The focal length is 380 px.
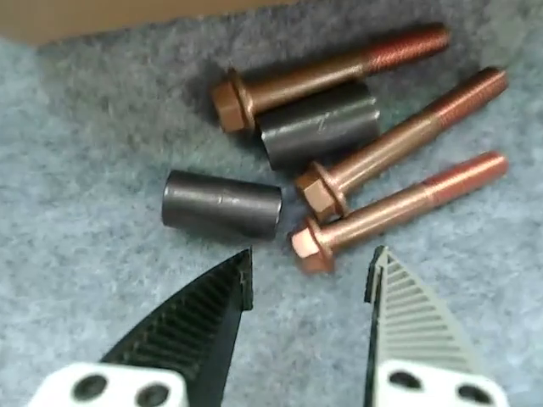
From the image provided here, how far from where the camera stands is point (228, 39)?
0.401ft

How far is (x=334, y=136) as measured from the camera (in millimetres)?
115

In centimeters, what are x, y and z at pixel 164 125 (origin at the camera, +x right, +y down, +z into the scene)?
(-3.5, -2.5, 12.5)

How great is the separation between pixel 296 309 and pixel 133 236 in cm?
6.2

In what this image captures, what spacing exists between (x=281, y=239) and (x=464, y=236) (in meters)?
0.066

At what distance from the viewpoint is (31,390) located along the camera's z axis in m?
0.136

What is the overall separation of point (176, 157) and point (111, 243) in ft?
0.121

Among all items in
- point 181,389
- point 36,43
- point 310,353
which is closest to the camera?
point 181,389

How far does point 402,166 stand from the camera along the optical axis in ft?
0.433

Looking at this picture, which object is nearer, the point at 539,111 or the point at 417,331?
the point at 417,331

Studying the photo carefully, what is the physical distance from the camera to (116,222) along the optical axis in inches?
5.08

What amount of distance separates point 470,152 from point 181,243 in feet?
0.344

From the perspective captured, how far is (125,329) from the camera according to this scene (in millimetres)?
135

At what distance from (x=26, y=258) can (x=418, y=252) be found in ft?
0.442

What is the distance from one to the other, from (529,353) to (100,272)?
161 millimetres

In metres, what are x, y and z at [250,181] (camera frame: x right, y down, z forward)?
(-0.007, -0.008, 0.130)

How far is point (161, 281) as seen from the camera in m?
0.133

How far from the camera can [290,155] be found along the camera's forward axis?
0.116 meters

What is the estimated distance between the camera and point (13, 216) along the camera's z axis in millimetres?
126

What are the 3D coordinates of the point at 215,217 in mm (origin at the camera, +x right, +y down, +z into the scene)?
(-17, 4, 115)

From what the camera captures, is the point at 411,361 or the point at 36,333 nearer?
the point at 411,361

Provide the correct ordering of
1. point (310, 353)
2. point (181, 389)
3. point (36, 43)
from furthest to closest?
point (310, 353) → point (36, 43) → point (181, 389)

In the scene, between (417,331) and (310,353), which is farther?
(310,353)
